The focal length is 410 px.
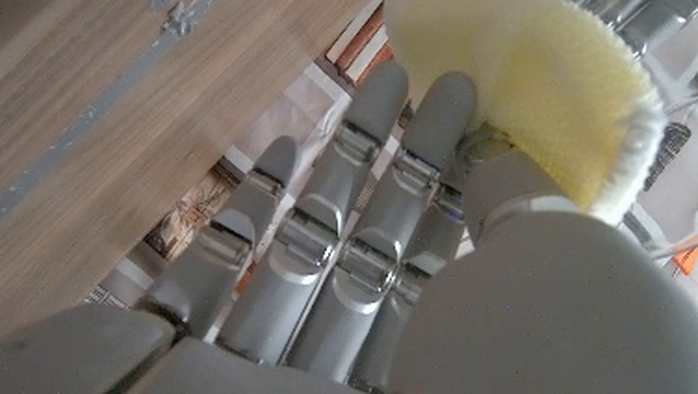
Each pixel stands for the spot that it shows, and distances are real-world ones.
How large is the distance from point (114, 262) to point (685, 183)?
0.80 meters

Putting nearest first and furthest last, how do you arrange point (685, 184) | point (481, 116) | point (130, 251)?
point (481, 116) → point (130, 251) → point (685, 184)

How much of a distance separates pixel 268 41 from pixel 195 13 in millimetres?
130

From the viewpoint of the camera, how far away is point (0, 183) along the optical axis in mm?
260

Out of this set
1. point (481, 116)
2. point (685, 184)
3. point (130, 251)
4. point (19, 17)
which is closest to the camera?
point (481, 116)

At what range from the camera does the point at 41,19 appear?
21.2 centimetres

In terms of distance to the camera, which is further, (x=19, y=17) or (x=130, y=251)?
(x=130, y=251)

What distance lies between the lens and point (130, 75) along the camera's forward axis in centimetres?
29.3

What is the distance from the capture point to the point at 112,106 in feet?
0.98

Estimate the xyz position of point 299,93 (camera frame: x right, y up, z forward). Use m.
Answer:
(-0.065, 0.122, 0.581)

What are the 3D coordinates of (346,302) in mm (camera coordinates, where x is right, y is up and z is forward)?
(-1, -26, 108)

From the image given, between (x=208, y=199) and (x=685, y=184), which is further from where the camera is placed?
(x=685, y=184)

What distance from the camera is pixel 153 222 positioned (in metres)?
0.52

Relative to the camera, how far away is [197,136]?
0.45 meters

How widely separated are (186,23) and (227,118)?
183 millimetres

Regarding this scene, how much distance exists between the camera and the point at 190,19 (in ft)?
1.01

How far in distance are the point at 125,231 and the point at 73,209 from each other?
0.409 feet

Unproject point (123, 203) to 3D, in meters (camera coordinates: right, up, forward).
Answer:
(-0.223, -0.009, 0.417)

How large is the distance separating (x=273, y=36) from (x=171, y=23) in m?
0.15

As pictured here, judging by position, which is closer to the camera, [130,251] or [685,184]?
[130,251]

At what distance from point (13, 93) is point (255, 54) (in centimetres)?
23.1

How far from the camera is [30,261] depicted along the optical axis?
346 millimetres

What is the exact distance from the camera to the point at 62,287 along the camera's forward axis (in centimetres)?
43.3
